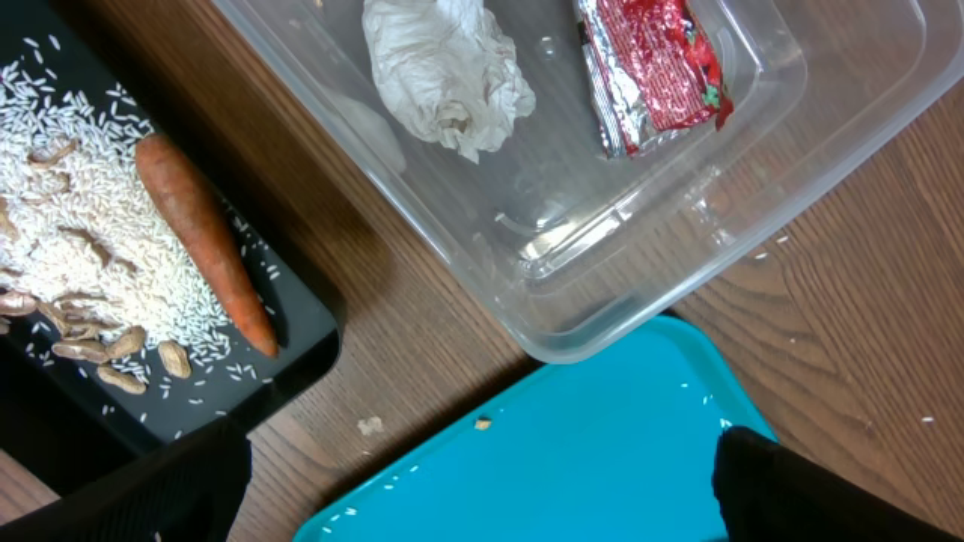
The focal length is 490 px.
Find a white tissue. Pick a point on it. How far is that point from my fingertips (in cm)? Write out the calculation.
Where the fingertips would meet: at (479, 446), depth ≈ 9.5 cm
White tissue: at (454, 88), depth ≈ 21.0 cm
Forward = object depth - fingertip depth = 21.0 - 9.5 = 11.5 cm
Right of the fingertips ≈ -1.2 cm
Down from the fingertips ≈ -11.3 cm
Total distance = sqrt(forward^2 + right^2 + down^2) = sqrt(11.5^2 + (-1.2)^2 + (-11.3)^2) = 16.2 cm
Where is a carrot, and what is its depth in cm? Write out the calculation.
Pixel: (172, 179)
Opposite edges: (146, 137), (277, 354)
Size in pixels = sqrt((277 - 146)^2 + (354 - 137)^2) = 253 px
Actual size ≈ 12.7 cm
Distance = focal length * actual size / size in pixels = 490 * 12.7 / 253 = 24.6 cm
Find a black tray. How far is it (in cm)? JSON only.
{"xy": [62, 435], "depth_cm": 27.6}
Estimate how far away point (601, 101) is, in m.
0.235
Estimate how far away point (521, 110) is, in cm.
23.9
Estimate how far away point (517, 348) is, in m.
0.291
